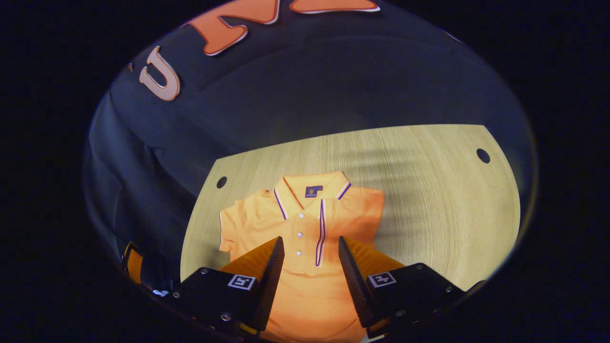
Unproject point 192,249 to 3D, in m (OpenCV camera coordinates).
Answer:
(-0.379, 0.281, 0.344)

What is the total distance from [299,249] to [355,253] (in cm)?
20.2

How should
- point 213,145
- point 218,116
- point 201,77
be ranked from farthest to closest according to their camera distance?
point 213,145
point 218,116
point 201,77

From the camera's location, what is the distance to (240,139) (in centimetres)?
49.0

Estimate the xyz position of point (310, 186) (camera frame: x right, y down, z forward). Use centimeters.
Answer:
(0.9, 2.8, 36.1)

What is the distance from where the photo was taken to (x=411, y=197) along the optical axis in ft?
0.837

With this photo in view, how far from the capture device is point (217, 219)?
0.389 m

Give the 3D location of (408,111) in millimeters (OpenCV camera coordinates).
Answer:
(265, -187, 297)

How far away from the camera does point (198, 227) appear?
0.393 metres

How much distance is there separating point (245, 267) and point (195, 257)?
45.2 cm

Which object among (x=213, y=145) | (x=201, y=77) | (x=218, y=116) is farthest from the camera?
(x=213, y=145)

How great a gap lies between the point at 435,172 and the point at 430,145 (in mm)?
99

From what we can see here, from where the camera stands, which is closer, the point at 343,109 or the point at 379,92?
the point at 379,92

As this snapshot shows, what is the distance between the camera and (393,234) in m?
0.229

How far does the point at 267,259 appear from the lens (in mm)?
98

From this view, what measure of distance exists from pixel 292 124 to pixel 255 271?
408 mm

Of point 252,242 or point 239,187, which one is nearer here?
point 252,242

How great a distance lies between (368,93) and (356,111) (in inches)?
2.69

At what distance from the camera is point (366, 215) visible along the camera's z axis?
0.272 m

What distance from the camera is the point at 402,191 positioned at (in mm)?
271

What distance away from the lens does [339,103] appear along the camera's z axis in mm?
321

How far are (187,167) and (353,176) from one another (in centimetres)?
67.5

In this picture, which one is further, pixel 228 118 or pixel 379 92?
pixel 228 118
